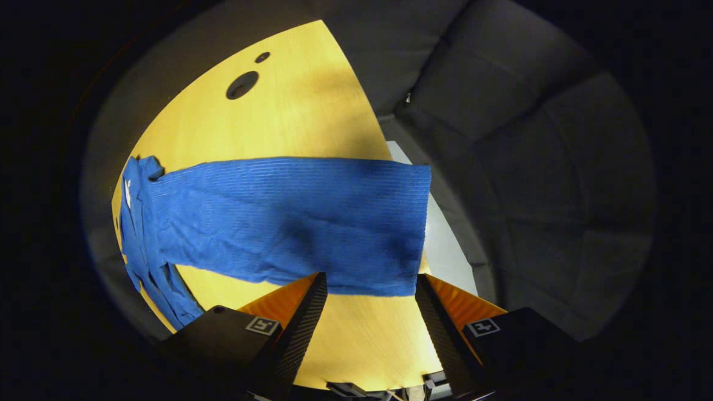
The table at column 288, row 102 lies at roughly 0.145 m from the camera.
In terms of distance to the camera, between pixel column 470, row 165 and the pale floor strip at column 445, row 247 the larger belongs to the pale floor strip at column 445, row 247.
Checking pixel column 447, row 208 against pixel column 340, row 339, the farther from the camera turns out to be pixel column 447, row 208.
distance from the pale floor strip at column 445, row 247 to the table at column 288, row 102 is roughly 0.955 m
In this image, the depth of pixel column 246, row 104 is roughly 0.151 m.
